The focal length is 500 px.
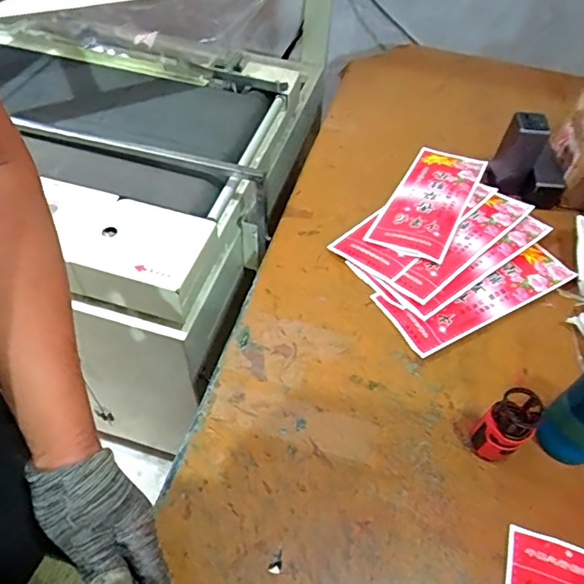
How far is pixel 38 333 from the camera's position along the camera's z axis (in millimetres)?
375

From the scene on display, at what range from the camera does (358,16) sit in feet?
5.691

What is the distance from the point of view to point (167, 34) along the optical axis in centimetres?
112.0

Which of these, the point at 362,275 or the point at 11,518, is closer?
the point at 11,518

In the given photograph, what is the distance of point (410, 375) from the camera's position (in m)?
0.637

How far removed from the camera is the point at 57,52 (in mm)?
1084

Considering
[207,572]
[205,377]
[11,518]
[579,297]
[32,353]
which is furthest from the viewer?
[205,377]

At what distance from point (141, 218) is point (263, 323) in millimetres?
253

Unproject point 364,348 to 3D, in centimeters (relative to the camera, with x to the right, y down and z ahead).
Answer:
(9.7, 7.5, 66.2)

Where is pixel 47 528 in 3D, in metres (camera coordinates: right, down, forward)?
(-0.181, 0.174, 0.367)

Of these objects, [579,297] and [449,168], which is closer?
[579,297]

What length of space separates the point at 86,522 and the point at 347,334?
40.5 centimetres

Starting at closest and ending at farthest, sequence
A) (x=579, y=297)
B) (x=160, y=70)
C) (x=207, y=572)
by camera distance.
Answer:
(x=207, y=572) → (x=579, y=297) → (x=160, y=70)

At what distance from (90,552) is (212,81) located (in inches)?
37.32

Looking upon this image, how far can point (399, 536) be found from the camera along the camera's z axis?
0.521 metres

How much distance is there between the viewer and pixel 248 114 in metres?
1.013

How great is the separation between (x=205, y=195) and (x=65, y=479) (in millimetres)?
570

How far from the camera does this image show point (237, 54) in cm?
135.8

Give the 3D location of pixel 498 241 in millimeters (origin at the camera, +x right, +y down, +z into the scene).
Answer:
(306, -75, 737)

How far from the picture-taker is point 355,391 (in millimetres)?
627

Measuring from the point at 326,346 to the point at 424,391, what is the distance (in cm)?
13.7

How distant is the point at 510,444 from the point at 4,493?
0.488m
